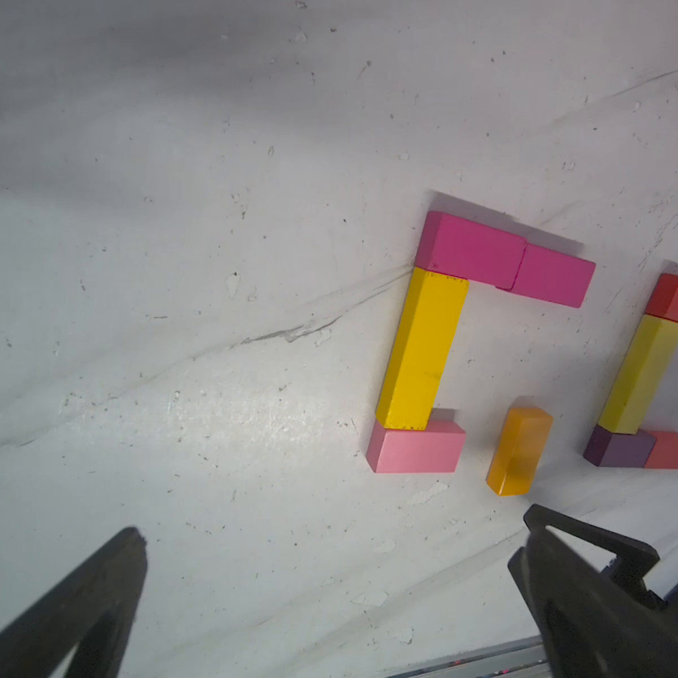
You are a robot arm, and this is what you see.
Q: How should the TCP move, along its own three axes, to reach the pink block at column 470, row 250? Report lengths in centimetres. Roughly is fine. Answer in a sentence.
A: Go 7 cm to the right, 3 cm up and 14 cm forward.
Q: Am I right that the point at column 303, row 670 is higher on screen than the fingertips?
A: No.
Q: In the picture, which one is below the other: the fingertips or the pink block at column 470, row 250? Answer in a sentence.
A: In the picture, the fingertips are below the pink block at column 470, row 250.
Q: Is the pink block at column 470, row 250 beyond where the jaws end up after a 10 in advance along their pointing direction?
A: No
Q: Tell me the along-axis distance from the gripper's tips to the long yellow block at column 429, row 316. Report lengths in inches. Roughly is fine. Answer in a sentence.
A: In the pointing direction, the distance still to close between the jaws and the long yellow block at column 429, row 316 is 5 in.
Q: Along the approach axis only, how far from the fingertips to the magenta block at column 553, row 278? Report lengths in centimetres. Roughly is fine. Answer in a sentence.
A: In the gripper's forward direction, the gap from the tips to the magenta block at column 553, row 278 measures 15 cm.
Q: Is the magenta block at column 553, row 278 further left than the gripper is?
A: No
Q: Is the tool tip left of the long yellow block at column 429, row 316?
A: Yes
